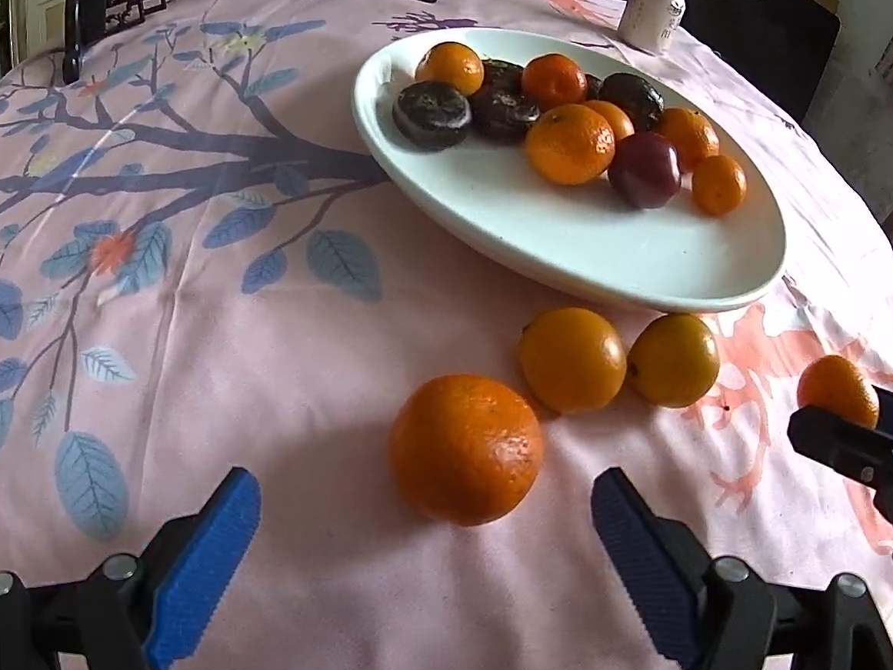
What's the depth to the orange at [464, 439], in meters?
~0.118 m.

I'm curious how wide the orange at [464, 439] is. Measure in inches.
~1.7 in.

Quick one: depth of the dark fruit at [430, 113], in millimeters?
~213 mm.

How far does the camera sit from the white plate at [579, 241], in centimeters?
~20.6 cm.

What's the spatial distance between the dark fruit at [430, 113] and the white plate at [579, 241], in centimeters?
~9.5 cm.

